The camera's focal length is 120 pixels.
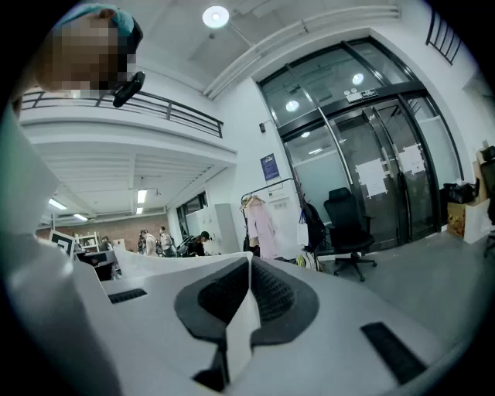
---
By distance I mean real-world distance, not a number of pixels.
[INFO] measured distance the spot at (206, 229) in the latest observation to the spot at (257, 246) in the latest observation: 1.57m
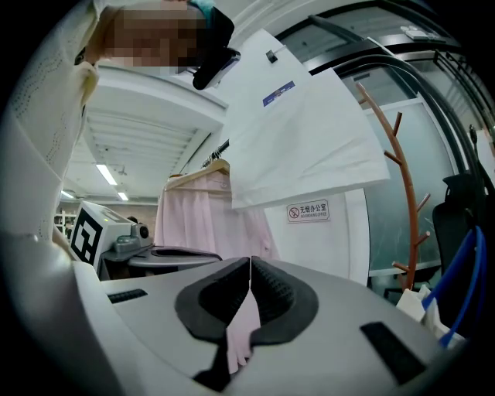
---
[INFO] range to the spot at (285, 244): 0.72m
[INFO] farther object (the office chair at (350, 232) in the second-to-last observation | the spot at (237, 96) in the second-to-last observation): the spot at (237, 96) in the second-to-last observation
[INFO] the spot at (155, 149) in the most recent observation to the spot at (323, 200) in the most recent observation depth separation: 1.22m
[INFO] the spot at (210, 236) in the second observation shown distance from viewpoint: 0.40m
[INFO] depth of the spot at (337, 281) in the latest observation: 0.05m
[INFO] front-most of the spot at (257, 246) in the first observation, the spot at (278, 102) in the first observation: the spot at (257, 246) in the first observation
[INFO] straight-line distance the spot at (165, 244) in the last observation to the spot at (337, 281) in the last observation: 0.40m
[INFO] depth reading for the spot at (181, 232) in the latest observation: 0.33m
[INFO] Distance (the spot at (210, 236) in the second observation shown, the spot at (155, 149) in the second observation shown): 2.46m
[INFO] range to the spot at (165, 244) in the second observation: 0.29m
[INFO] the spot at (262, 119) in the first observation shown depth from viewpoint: 2.16m
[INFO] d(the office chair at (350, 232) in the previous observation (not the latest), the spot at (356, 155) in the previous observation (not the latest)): 1.33m
